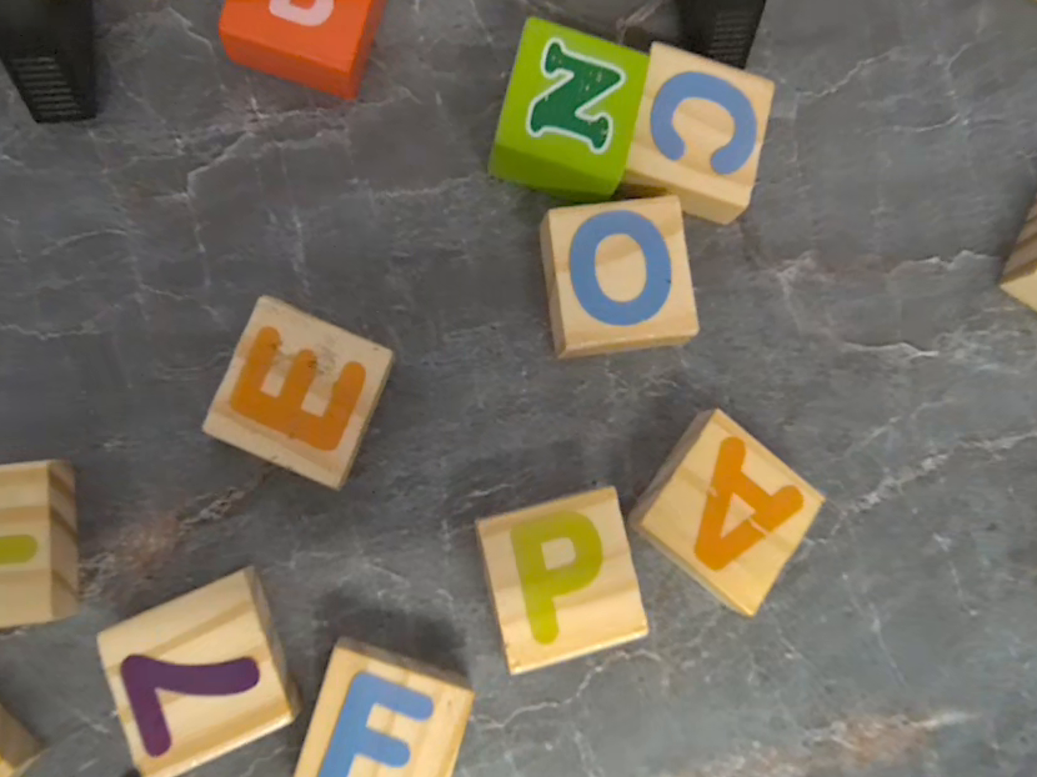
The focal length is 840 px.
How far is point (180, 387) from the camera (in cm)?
18.4
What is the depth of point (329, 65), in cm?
18.3
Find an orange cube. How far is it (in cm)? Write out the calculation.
Pixel: (299, 34)
Endpoints: (227, 1), (370, 44)
Apparent span = sqrt((370 - 227)**2 + (44 - 1)**2) = 149 px
Actual span ~ 3.2 cm
Depth = focal length * actual span / apparent span = 840 * 3.2 / 149 = 18.0 cm
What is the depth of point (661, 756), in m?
0.18
